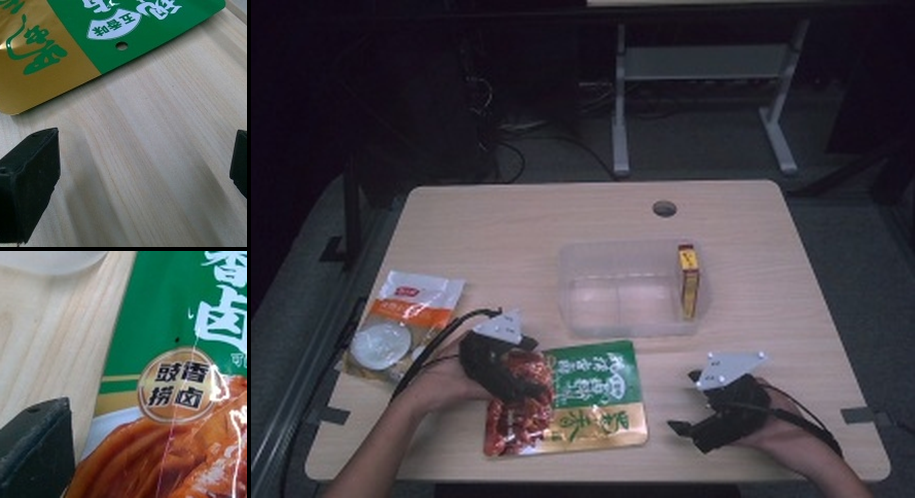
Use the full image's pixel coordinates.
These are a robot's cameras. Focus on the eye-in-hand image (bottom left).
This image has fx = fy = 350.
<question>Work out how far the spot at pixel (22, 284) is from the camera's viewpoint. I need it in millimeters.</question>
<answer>140</answer>
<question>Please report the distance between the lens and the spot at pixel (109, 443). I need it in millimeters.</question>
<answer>94</answer>
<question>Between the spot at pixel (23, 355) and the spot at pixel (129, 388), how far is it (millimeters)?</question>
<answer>39</answer>
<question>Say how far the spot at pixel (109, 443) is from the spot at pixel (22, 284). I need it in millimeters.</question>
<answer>76</answer>
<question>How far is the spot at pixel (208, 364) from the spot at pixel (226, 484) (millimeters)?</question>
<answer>43</answer>
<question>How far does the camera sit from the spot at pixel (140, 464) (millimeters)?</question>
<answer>85</answer>
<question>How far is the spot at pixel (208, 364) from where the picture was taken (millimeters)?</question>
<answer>111</answer>
